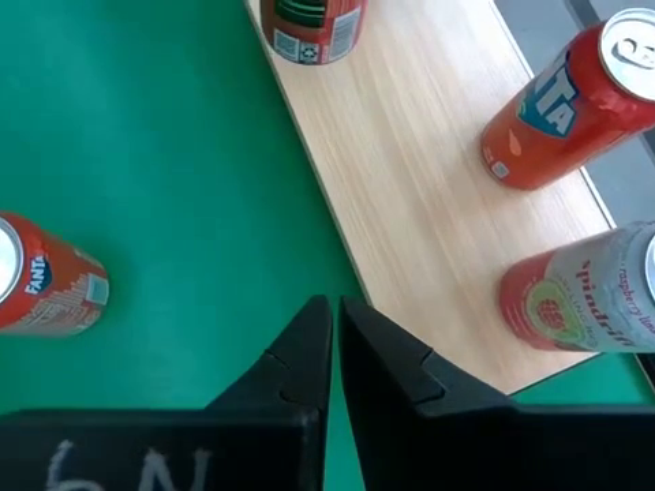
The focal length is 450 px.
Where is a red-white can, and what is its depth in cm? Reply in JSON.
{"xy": [0, 280], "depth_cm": 21.6}
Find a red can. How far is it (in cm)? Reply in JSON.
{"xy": [613, 86], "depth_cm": 22.1}
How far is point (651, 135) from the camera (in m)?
1.39
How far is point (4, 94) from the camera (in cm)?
36.3
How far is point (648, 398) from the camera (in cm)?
35.1
